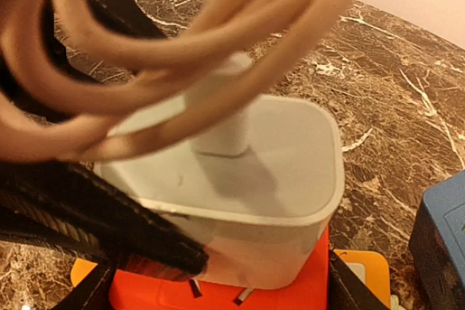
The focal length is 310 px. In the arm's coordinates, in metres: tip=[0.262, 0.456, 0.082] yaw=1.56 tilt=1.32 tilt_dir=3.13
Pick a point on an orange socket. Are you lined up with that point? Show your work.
Orange socket: pixel (274, 305)
Where the gripper would land, going straight down: (222, 268)
Gap right in the picture ≈ 0.013 m
Gap up in the picture ≈ -0.018 m
Picture right, in the arm's axes = (cos(yaw), sin(yaw)) = (cos(1.56), sin(1.56)) = (0.011, 1.000)
Picture up, in the arm's axes = (-sin(yaw), cos(yaw)) = (-1.000, 0.011)
Move = gap right * picture right + gap up * picture up = 0.013 * (0.011, 1.000) + (-0.018) * (-1.000, 0.011) = (0.018, 0.013) m
Target = tip + move = (0.262, 0.456) + (0.018, 0.013) = (0.280, 0.469) m
Length of the move = sqrt(0.018^2 + 0.013^2) = 0.022 m
Lined up (within 0.02 m)? 0.022 >= 0.02, so no
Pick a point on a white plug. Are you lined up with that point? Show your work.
White plug: pixel (256, 183)
Where the gripper would land, going straight down: (222, 268)
Gap right in the picture ≈ 0.007 m
Gap up in the picture ≈ -0.007 m (measured in the arm's xy plane; from this camera angle, the point appears above the landing spot)
Picture right, in the arm's axes = (cos(yaw), sin(yaw)) = (cos(1.56), sin(1.56)) = (0.011, 1.000)
Picture up, in the arm's axes = (-sin(yaw), cos(yaw)) = (-1.000, 0.011)
Move = gap right * picture right + gap up * picture up = 0.007 * (0.011, 1.000) + (-0.007) * (-1.000, 0.011) = (0.007, 0.007) m
Target = tip + move = (0.262, 0.456) + (0.007, 0.007) = (0.269, 0.463) m
Length of the move = sqrt(0.007^2 + 0.007^2) = 0.010 m
Lined up (within 0.02 m)? 0.010 < 0.02, so yes
